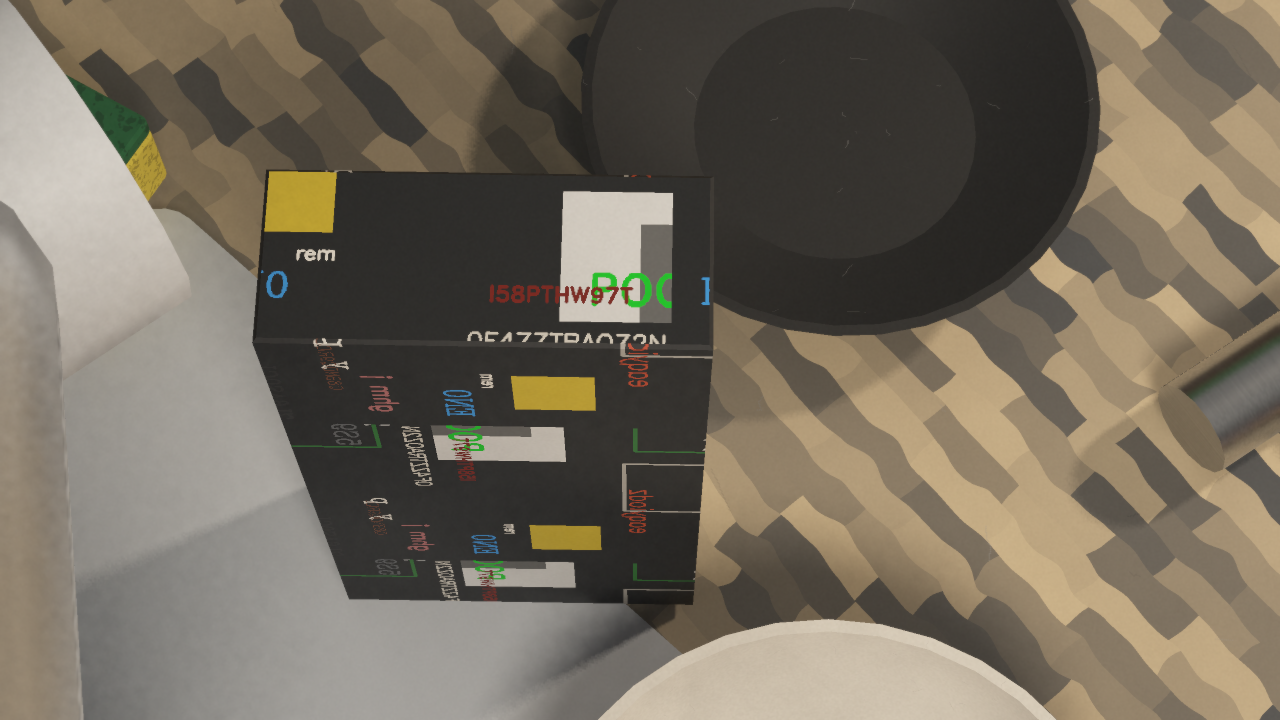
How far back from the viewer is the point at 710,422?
666mm

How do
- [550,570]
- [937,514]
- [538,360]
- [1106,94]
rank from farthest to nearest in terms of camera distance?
[1106,94] → [937,514] → [550,570] → [538,360]

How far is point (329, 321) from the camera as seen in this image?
1.577ft

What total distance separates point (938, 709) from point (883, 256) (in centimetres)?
13.6

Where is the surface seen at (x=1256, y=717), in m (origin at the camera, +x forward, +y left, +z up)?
(0.636, -0.158, -0.092)

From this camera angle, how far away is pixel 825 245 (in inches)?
26.79

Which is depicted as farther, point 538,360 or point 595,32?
point 595,32

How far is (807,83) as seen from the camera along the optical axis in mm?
699

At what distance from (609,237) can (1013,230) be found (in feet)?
0.69

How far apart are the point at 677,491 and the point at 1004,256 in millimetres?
147

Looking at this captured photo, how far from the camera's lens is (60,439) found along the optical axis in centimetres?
32.0

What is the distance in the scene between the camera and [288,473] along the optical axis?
0.66 m

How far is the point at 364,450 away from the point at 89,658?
14.3 centimetres

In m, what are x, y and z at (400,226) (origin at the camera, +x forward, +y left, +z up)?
(0.488, 0.047, 0.026)

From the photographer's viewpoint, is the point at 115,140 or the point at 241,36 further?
the point at 241,36

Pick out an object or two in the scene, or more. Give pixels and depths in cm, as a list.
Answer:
- plate (853, 144): 69.2 cm

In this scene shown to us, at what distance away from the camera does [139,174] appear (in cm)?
67.0

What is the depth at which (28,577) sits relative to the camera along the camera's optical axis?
0.897 ft
